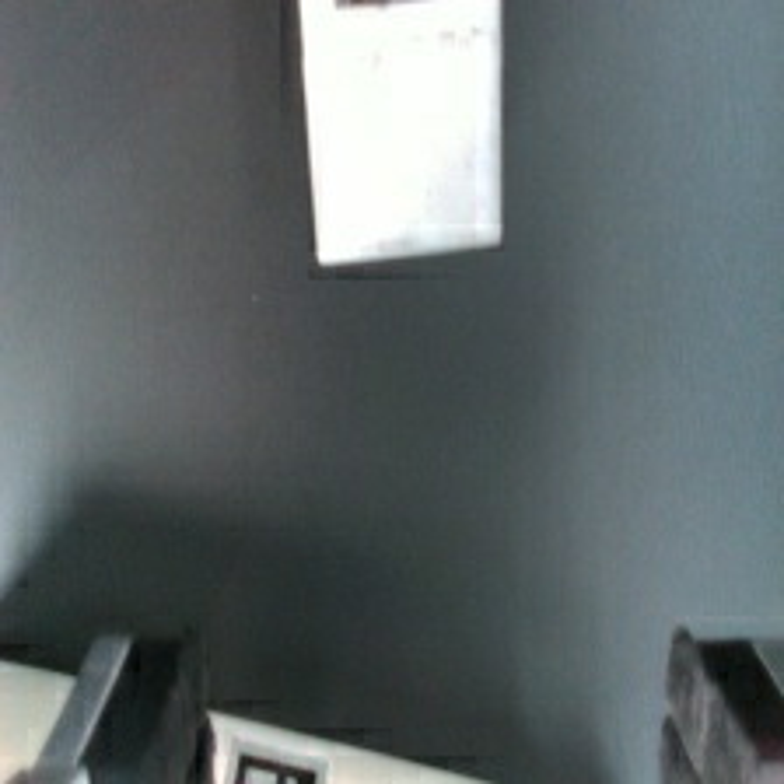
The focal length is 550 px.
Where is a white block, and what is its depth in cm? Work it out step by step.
Location: (404, 134)
Edge pixels: (306, 134), (502, 134)
Apparent size = 502 - 306 = 196 px
True size ≈ 3.1 cm
Depth = focal length × true size / apparent size = 550 × 3.1 / 196 = 8.7 cm
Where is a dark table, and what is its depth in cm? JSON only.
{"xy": [526, 456], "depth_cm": 13.3}
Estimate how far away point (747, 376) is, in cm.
13.0
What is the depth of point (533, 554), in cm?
13.8
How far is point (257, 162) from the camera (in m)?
0.12
